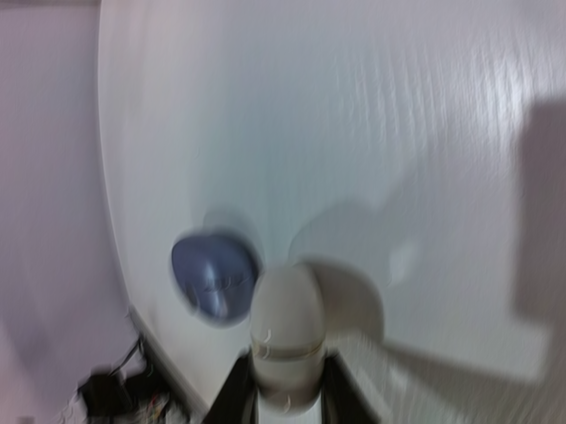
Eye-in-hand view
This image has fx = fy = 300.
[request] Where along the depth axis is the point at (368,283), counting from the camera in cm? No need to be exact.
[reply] around 10 cm
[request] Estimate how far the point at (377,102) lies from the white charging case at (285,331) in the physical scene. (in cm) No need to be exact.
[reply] around 7 cm
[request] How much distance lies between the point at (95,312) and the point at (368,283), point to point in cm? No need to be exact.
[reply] around 68 cm
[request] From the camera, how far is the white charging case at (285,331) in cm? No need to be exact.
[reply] around 8 cm
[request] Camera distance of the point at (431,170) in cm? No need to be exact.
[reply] around 7 cm
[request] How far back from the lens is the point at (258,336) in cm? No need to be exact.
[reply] around 8 cm
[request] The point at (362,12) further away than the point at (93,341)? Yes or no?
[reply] no
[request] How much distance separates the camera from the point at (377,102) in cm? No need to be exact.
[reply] around 8 cm
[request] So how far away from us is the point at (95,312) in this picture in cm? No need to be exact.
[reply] around 56 cm
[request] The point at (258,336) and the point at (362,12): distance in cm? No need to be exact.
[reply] around 10 cm
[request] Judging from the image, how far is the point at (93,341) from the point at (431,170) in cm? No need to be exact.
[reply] around 75 cm
